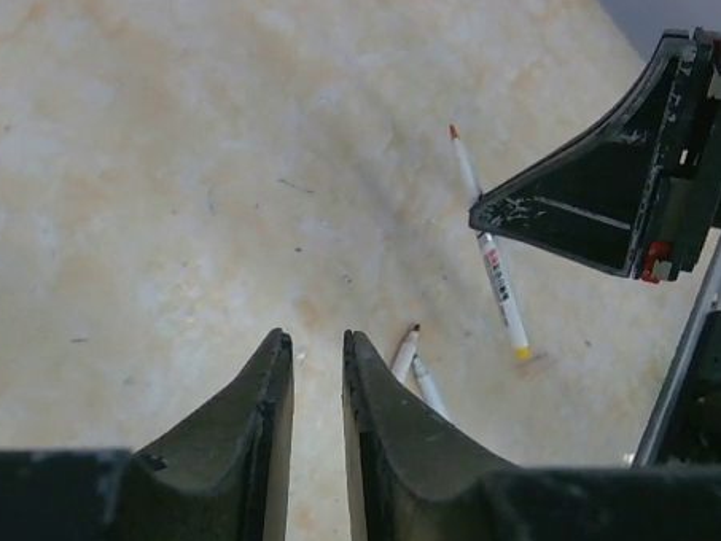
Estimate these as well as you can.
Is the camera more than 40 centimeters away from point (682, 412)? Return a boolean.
True
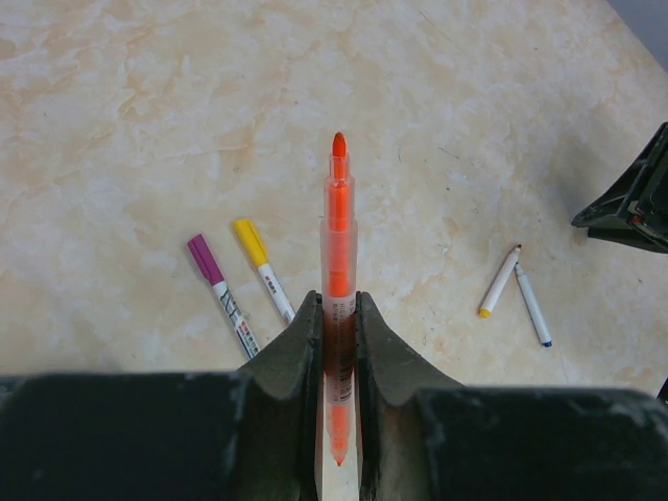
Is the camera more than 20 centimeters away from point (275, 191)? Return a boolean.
True
